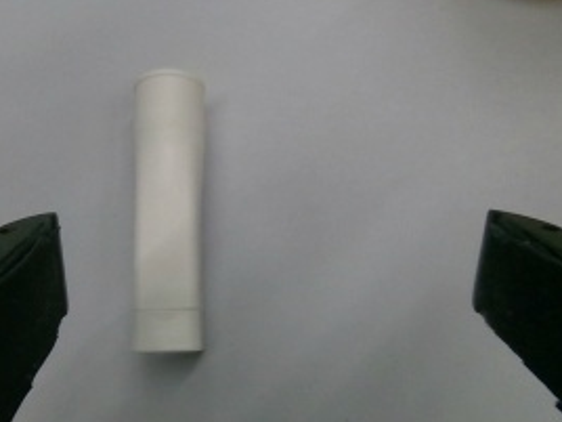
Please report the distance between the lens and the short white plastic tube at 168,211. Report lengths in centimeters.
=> 13
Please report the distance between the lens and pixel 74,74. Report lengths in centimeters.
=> 17
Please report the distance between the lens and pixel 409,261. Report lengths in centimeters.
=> 16
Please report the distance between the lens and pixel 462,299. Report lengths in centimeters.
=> 16
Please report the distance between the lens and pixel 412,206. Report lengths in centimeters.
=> 17
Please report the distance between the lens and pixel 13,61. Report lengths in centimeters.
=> 17
